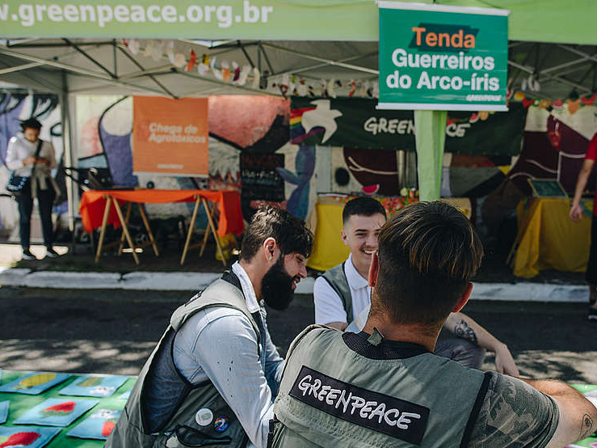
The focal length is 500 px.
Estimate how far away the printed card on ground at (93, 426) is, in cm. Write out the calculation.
Endpoints: (66, 434), (120, 410)
Real size: about 32.3 cm
Size in pixels = sqrt((120 - 66)^2 + (434 - 410)^2) = 59 px
Depth = focal length * real size / size in pixels = 500 * 32.3 / 59 = 273.7 cm
